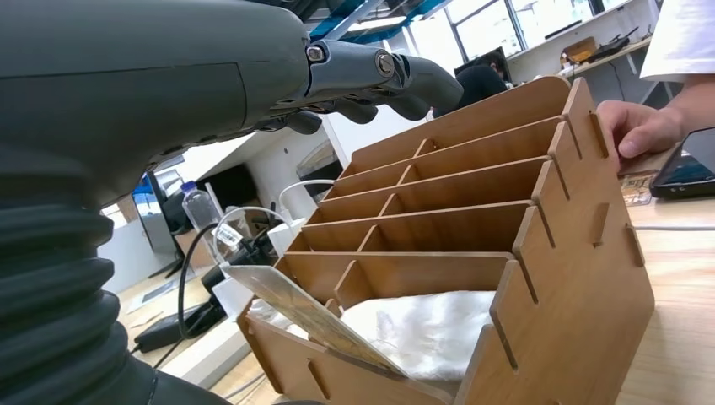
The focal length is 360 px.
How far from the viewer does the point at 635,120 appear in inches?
13.35

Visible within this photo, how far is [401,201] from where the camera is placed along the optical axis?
0.199 m

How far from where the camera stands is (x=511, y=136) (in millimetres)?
163

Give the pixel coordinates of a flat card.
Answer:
[308, 315]

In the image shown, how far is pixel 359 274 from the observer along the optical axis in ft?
0.591
